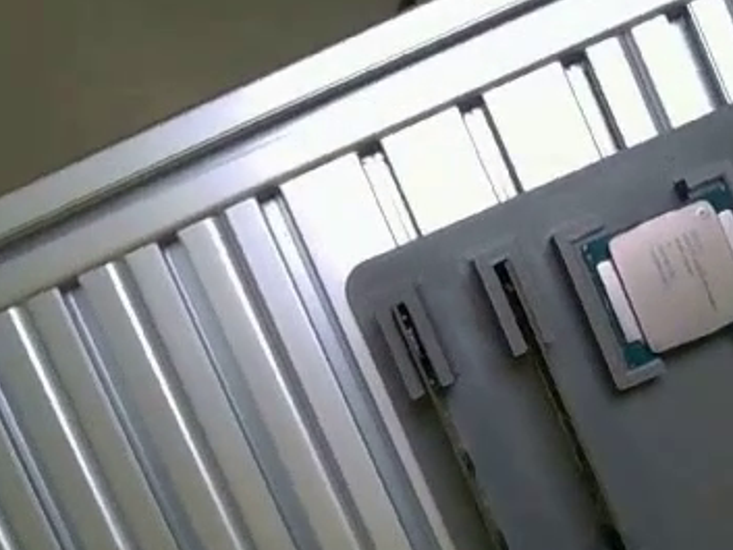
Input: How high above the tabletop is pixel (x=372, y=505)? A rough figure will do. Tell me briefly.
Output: It's 0 inches up.
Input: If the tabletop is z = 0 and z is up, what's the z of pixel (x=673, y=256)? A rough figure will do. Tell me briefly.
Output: It's 1 inch up.
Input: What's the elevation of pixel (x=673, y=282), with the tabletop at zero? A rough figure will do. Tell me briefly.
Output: Its height is 1 inch.
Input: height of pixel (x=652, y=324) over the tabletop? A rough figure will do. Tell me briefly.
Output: Its height is 1 inch.
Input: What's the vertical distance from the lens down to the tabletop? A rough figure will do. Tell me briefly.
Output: The camera is at 12 inches.
